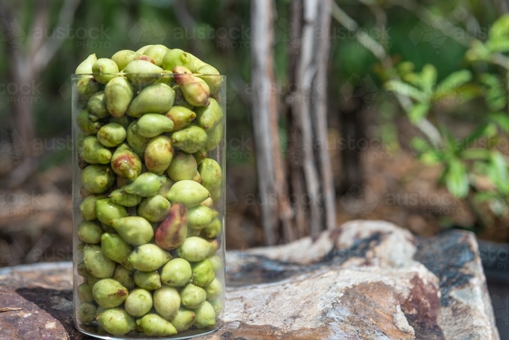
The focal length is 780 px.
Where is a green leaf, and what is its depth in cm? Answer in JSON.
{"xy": [406, 90], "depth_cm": 81.8}
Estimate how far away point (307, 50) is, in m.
0.848
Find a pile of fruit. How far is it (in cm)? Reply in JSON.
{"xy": [148, 191], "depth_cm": 49.5}
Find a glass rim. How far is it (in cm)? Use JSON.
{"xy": [139, 73], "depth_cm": 49.9}
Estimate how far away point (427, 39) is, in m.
1.143
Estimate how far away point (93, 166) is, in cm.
50.9
